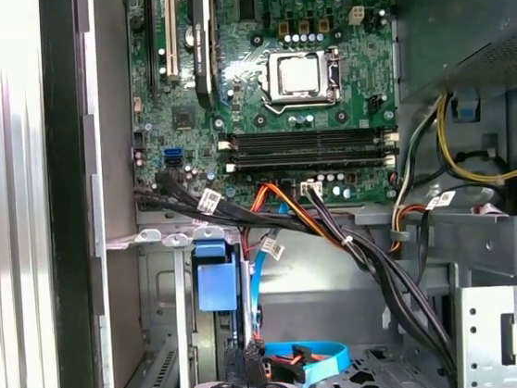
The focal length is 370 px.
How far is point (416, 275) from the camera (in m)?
0.279
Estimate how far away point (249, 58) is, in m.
0.340
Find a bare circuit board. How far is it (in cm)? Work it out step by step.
Pixel: (258, 89)
Endpoints: (132, 100), (394, 100)
Apparent size = 394 − 132 = 262 px
Physical size ≈ 24.3 cm
Distance from the camera = focal length × physical size / apparent size = 370 × 24.3 / 262 = 34.3 cm
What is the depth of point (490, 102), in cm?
34.5
